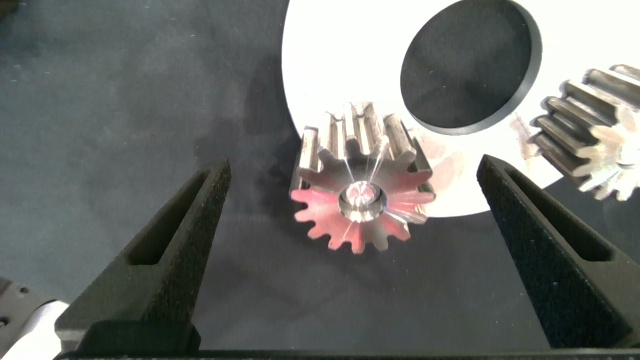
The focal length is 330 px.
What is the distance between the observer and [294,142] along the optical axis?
146 millimetres

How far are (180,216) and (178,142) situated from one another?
65 millimetres

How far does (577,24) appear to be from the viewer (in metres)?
0.110

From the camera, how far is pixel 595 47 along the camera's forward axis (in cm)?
11.4

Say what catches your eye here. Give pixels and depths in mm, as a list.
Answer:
- short-toothed gear [598, 128]: 102 mm
- white base plate [320, 60]: 120 mm
- larger gear [360, 185]: 115 mm

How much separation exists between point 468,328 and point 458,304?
29mm

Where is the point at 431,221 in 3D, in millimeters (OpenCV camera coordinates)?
(56, 22, 170)

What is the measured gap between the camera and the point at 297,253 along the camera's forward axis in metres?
0.185

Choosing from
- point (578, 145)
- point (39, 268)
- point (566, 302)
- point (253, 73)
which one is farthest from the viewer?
point (39, 268)

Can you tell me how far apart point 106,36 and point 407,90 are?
0.118m

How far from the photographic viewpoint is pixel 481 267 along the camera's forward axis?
0.189 metres

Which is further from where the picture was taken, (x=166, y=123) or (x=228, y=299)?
(x=228, y=299)

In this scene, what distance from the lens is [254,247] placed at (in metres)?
0.183

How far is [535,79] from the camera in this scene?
12.1 cm

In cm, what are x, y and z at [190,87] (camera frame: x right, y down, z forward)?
(-5.5, -3.8, 13.3)

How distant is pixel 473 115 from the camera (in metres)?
0.136

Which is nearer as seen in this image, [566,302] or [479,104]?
[566,302]

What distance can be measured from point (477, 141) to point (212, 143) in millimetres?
115
